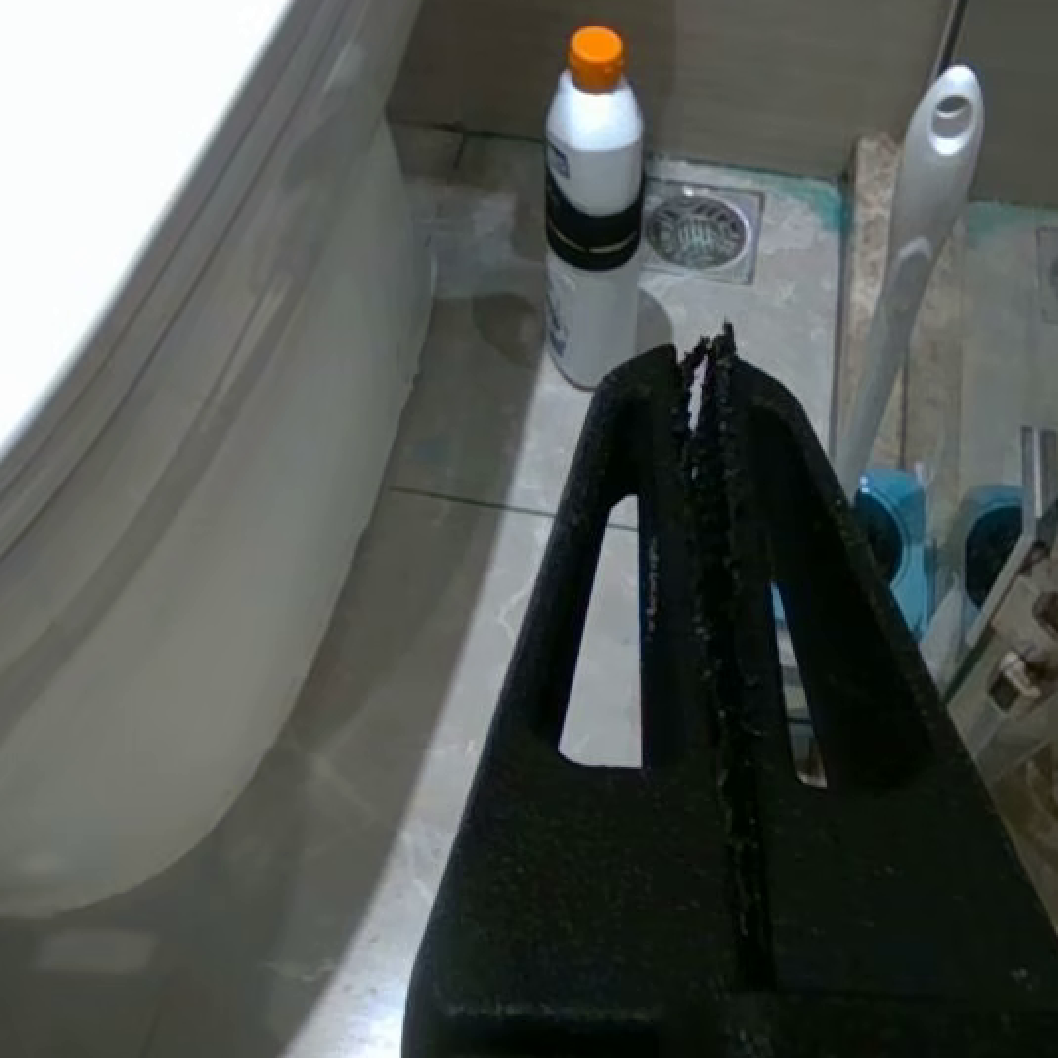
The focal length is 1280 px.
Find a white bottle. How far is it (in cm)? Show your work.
Location: (598, 123)
Opposite edges: (546, 205), (641, 207)
Size in the image = sqrt((641 - 546)**2 + (207 - 205)**2) = 95 px
Actual size ~ 6.0 cm
Distance from the camera = focal length * actual size / size in the image = 1280 * 6.0 / 95 = 80.8 cm
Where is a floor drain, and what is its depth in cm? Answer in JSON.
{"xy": [703, 222], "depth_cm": 103.2}
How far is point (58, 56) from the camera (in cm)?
44.8
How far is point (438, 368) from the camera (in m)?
0.944
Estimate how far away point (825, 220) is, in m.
1.038
